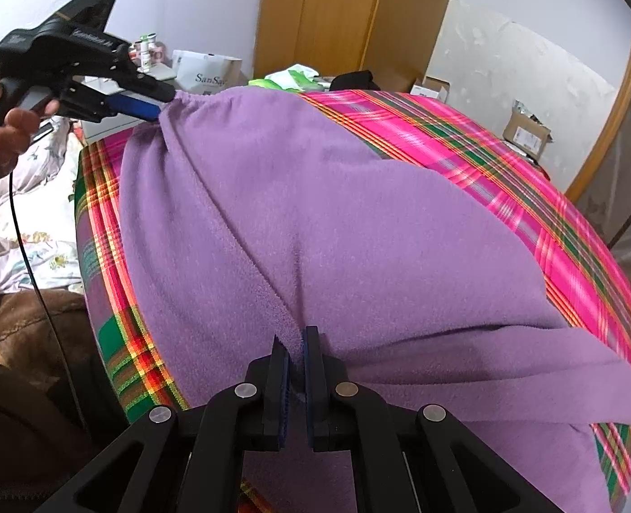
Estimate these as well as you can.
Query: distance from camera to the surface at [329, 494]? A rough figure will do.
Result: 8 cm from the camera.
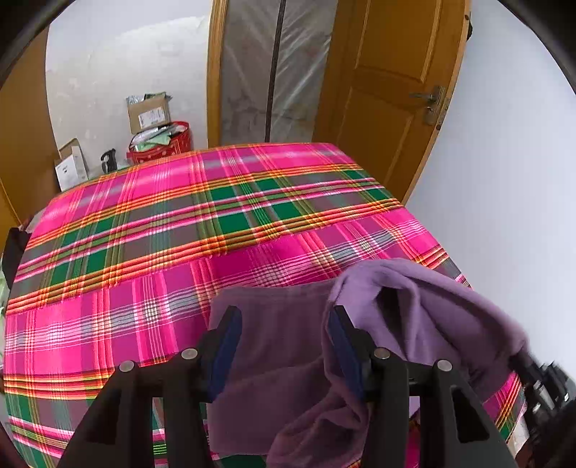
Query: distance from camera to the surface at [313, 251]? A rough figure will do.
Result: 27 cm from the camera.
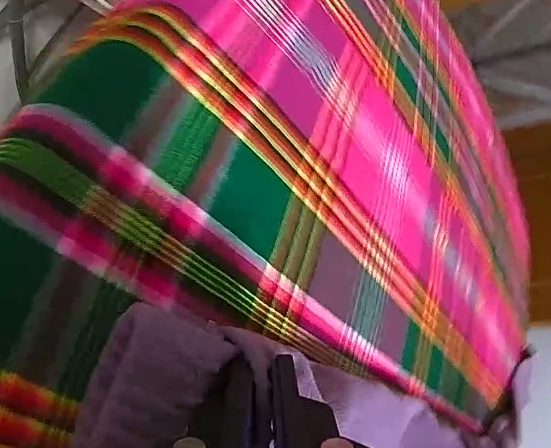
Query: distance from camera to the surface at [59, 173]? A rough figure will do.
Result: 11 cm from the camera.
